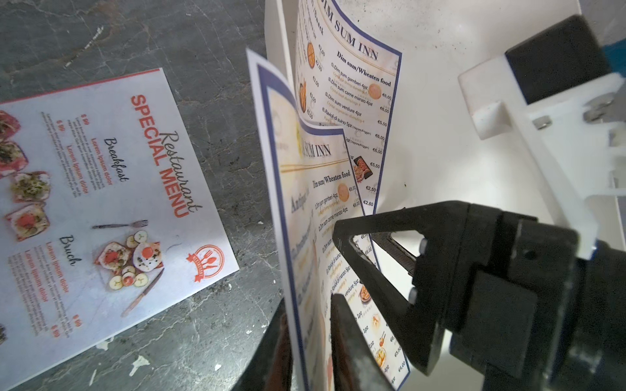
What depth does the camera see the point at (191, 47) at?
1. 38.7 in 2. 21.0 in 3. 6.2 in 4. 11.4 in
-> 3
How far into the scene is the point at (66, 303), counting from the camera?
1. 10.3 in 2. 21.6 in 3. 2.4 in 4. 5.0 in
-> 4
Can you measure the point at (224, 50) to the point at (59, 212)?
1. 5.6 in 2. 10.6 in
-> 1
